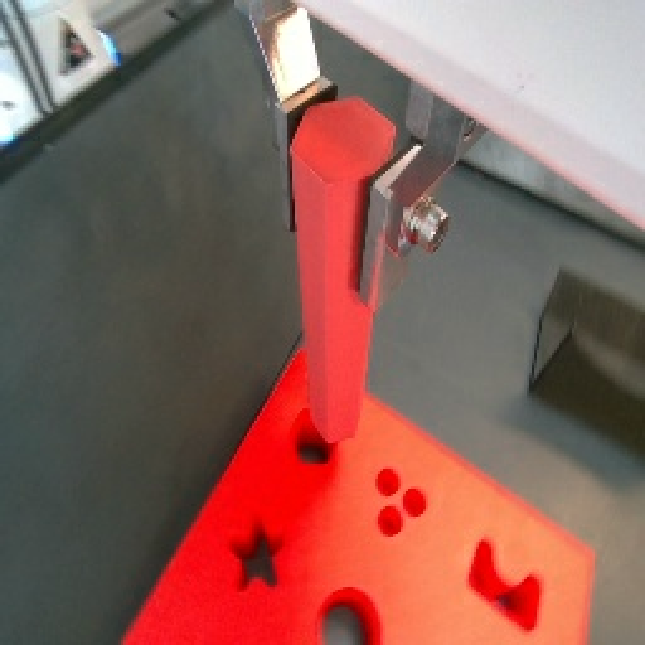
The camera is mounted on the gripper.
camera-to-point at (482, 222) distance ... 47.5 cm.
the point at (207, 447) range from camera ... 30.7 cm.
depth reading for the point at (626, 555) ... 30.8 cm.
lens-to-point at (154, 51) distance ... 31.0 cm.
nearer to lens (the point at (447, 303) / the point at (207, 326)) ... The point at (207, 326).
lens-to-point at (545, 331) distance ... 39.7 cm.
